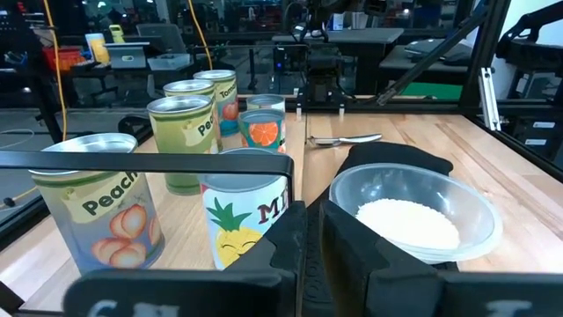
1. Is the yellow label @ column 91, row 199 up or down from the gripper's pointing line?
down
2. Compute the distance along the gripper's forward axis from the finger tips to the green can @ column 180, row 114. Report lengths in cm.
18.9
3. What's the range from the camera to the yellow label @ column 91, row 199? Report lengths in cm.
18.8
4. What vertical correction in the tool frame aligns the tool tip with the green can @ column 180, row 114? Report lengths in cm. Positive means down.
-0.3
